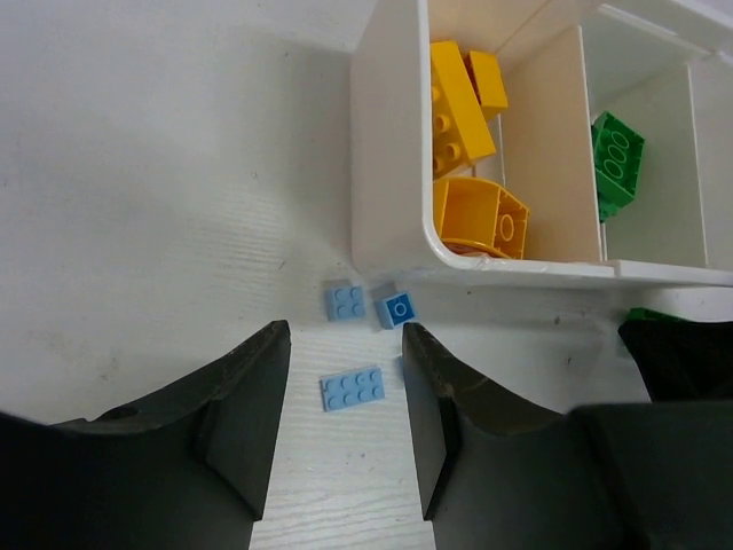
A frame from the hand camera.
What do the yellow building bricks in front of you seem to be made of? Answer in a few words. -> Hard, shiny plastic
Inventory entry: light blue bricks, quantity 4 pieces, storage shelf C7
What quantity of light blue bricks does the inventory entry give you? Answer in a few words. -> 4 pieces
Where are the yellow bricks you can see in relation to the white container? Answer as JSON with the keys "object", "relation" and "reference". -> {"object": "yellow bricks", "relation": "in", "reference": "white container"}
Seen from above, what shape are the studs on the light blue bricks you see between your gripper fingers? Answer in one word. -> Round
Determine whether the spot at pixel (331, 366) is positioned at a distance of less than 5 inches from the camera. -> nope
